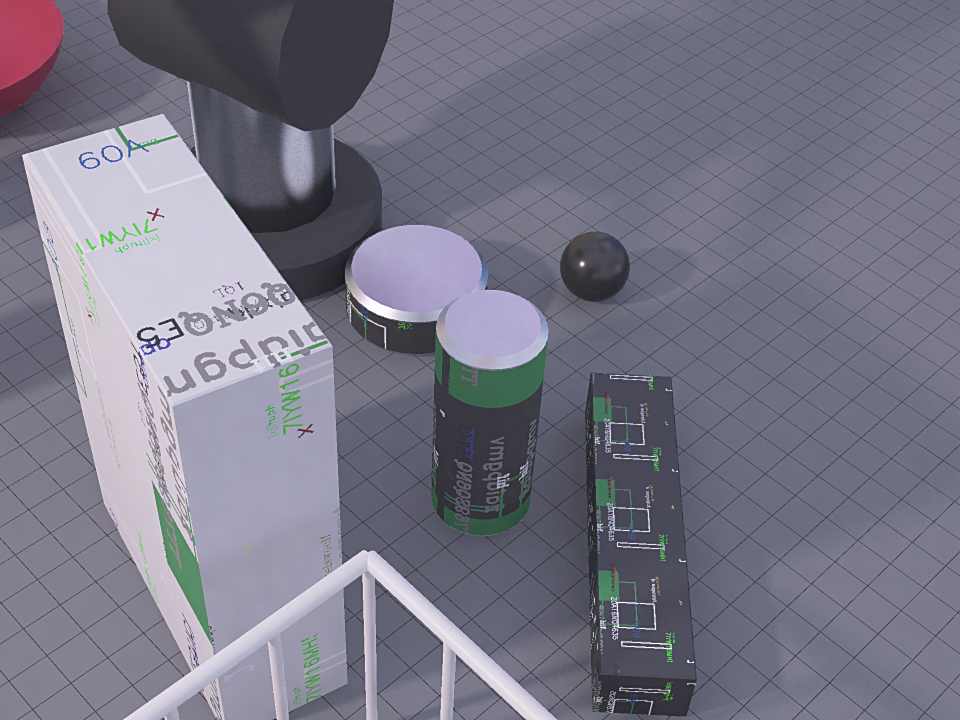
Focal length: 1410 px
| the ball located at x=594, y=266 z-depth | 842 millimetres. |
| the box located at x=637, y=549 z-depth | 698 millimetres. |
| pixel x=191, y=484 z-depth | 522 millimetres. |
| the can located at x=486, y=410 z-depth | 668 millimetres. |
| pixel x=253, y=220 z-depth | 844 millimetres. |
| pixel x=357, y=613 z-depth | 706 millimetres. |
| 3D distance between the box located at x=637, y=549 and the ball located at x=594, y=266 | 207 millimetres. |
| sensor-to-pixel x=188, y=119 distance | 984 millimetres. |
